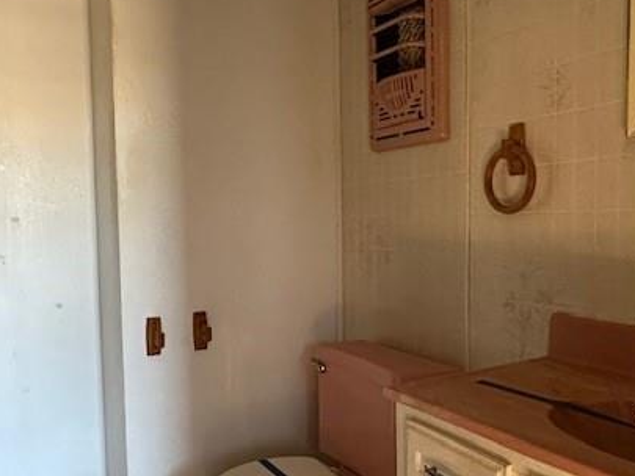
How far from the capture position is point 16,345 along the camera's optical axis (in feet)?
7.06

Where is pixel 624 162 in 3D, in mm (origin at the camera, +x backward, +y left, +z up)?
(-1253, -633, 156)

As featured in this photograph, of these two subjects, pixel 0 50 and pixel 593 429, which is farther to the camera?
pixel 0 50

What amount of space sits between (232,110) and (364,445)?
3.85 ft

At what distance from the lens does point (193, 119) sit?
6.63 feet

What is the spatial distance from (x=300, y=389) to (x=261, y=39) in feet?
4.16

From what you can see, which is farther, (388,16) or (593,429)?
(388,16)

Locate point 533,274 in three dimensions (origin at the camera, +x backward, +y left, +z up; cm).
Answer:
(-146, -52, -9)

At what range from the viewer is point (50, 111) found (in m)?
2.19

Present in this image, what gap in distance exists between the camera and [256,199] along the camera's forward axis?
2147 millimetres

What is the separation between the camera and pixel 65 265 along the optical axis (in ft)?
7.29

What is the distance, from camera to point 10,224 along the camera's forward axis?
2134mm

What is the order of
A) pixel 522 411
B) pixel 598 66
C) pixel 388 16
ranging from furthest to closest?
pixel 388 16
pixel 598 66
pixel 522 411

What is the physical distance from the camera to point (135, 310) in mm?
1937

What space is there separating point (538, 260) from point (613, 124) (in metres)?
0.35

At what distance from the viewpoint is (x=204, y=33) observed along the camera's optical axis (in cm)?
203

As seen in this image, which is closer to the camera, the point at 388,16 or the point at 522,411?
the point at 522,411

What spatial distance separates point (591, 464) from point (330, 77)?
1.74 metres

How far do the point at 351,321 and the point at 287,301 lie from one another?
0.25 meters

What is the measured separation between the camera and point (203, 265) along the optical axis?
2.05 meters

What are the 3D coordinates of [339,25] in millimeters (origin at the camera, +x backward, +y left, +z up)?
(-2236, -80, 775)

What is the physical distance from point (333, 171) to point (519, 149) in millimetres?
908

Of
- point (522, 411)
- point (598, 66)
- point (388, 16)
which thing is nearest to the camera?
point (522, 411)
